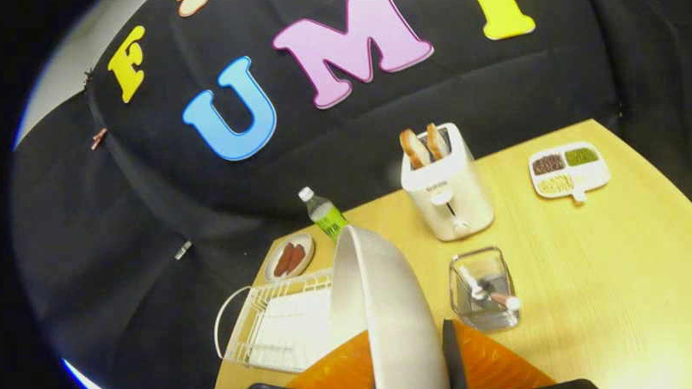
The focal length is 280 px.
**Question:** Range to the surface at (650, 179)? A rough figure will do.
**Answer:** 10 in

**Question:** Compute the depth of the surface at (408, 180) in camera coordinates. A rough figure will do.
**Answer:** 18 in

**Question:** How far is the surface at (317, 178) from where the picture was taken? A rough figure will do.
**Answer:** 35 in

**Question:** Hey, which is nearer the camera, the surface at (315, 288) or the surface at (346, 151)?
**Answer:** the surface at (315, 288)

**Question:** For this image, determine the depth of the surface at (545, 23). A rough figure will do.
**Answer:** 19 in

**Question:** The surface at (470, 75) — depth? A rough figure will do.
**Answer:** 24 in

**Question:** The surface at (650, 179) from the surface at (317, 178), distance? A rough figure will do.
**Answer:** 34 in

